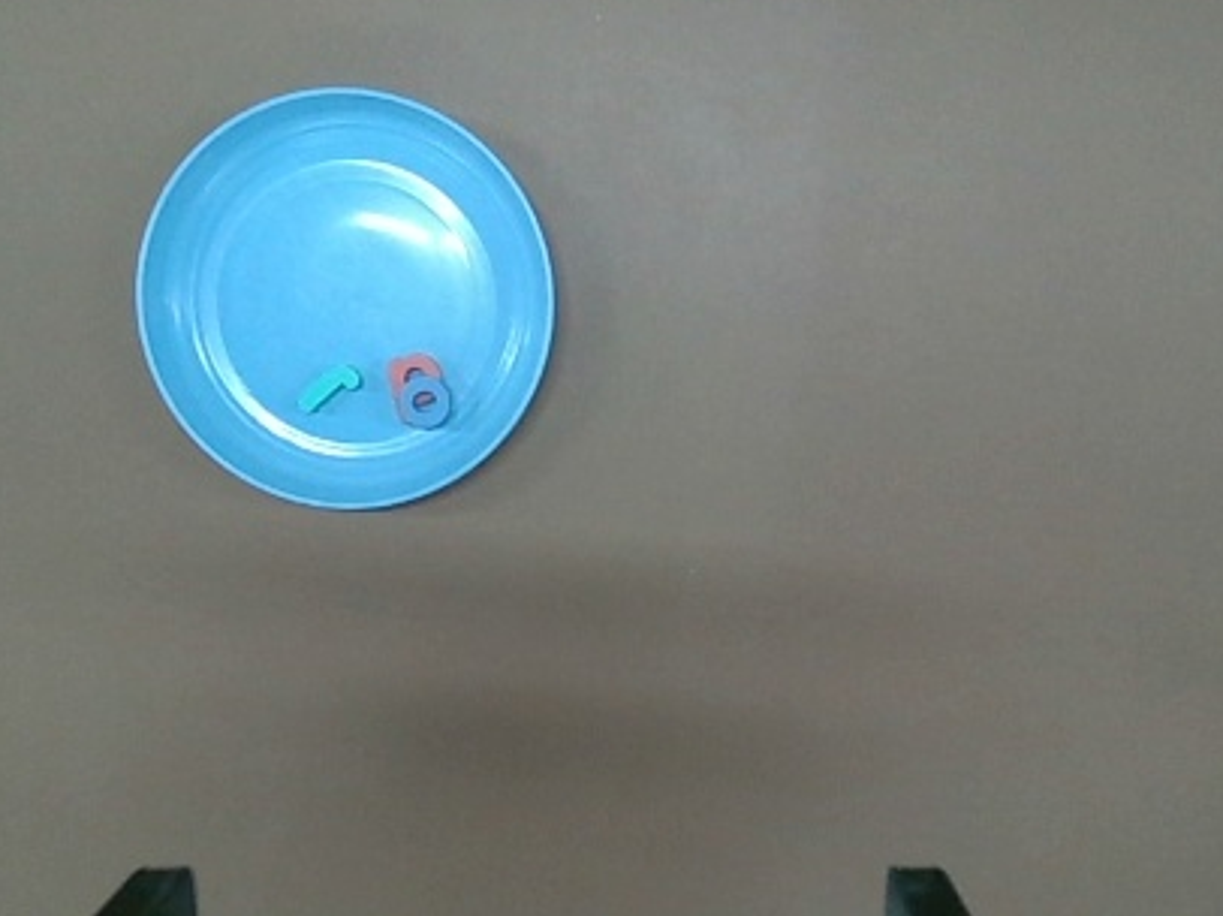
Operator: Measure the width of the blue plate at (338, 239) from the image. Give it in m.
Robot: 0.199 m
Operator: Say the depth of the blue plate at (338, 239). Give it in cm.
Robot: 57.3 cm
